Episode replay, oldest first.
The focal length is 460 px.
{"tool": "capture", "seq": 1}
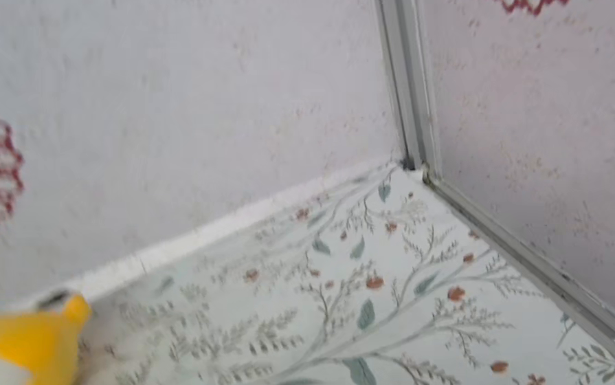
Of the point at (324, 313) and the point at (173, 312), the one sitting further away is the point at (173, 312).
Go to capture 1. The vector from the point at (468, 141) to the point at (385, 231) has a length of 13.0 centimeters.
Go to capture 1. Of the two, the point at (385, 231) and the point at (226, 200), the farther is the point at (226, 200).
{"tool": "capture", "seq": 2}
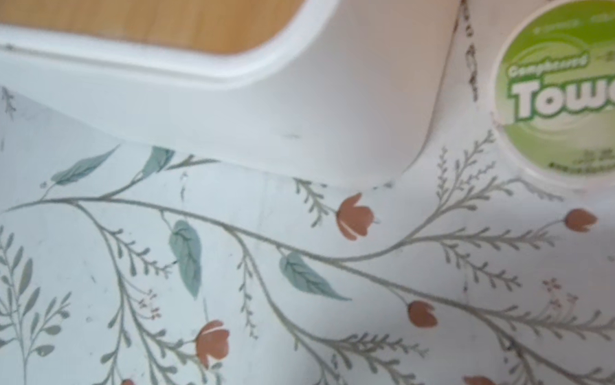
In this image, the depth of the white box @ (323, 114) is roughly 8.8 centimeters.
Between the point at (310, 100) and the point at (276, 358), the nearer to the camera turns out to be the point at (310, 100).
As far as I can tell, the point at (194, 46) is 8.5 centimeters from the camera.
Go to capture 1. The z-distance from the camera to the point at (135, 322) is 47.2 centimeters.
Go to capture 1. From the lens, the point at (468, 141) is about 47.9 centimeters away.
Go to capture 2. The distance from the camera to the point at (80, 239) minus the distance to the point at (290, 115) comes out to 8.7 centimeters.
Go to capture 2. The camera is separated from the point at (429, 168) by 12.2 centimeters.
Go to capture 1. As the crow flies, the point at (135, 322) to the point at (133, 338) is 2.1 centimeters.
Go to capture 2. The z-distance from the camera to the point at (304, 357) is 12.5 centimeters.
